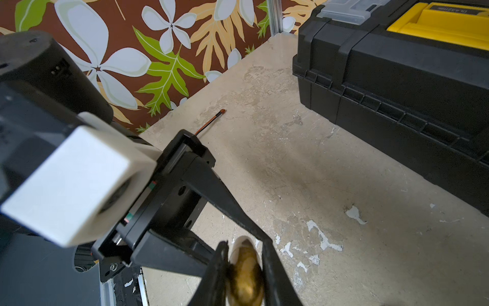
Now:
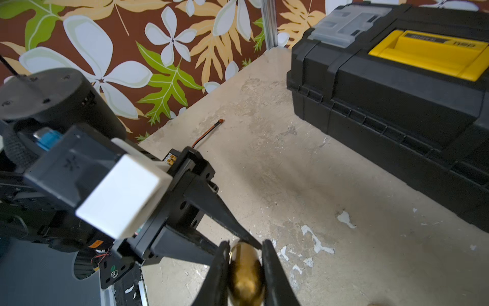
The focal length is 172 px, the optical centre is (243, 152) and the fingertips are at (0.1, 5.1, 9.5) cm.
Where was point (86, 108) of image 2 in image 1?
[59, 80]
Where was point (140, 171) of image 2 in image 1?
[102, 150]
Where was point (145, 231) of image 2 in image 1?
[131, 227]
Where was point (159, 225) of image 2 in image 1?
[145, 221]
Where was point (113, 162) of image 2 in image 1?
[62, 136]
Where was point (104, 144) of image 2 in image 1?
[51, 112]
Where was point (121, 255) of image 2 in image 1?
[103, 255]
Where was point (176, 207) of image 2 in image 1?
[173, 194]
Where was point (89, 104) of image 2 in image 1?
[61, 74]
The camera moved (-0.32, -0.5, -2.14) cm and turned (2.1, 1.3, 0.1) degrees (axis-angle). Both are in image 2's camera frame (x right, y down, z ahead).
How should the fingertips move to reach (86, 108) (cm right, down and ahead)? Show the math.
Same point in image 1: (59, 80)
Lens distortion: small
Without the rotation = (59, 80) rotated by (-2.1, -1.3, -0.1) degrees = (53, 86)
Shift in x = 53 − 86 = -33 px
Pixels from centre = 53 − 243 = -190 px
Depth = (focal length × move right − pixels from centre × move ahead) / shift = (172 × (-0.32) − (-190) × (-2.14)) / (-33) = (-55.04 − 406.6) / (-33) = -461.64 / (-33) = 14.0 cm
Right of the camera ≈ -12.8 cm
Down from the camera ≈ -3.4 cm
Offset = (right, down, depth) − fingertips = (-12.8, -3.4, 14.0) − (0.1, 5.1, 9.5) = (-12.9, -8.5, 4.5) cm
Between the fingers? no
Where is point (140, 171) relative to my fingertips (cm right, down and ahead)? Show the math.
Same point in image 1: (102, 150)
Lens distortion: small
Without the rotation = (102, 150) rotated by (-2.1, -1.3, -0.1) degrees = (95, 157)
Shift in x = 95 − 140 = -45 px
Pixels from centre = 95 − 243 = -148 px
Depth = (focal length × move right − pixels from centre × move ahead) / shift = (172 × (-0.32) − (-148) × (-2.14)) / (-45) = (-55.04 − 316.72) / (-45) = -371.76 / (-45) = 8.3 cm
Right of the camera = (x − centre x) × depth / focal length = (140 − 243) × 8.3 / 172 = -5.0 cm
Down from the camera = (y − centre y) × depth / focal length = (171 − 152) × 8.3 / 172 = 0.9 cm
Offset = (right, down, depth) − fingertips = (-5.0, 0.9, 8.3) − (0.1, 5.1, 9.5) = (-5.1, -4.2, -1.2) cm
Between the fingers? no
